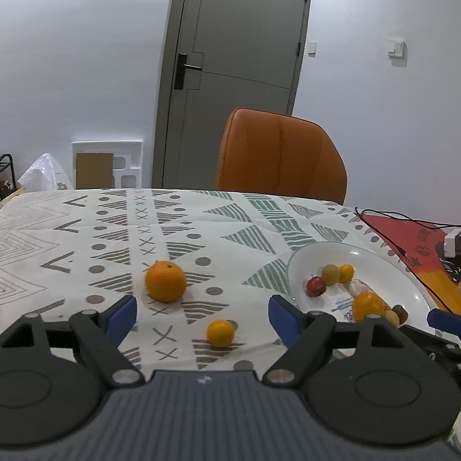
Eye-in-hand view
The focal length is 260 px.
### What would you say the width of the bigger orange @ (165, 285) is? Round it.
4 cm

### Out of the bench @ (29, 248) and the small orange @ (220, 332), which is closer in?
the small orange

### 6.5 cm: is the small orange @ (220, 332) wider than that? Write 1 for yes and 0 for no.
0

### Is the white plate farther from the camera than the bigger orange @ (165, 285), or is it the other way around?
the white plate

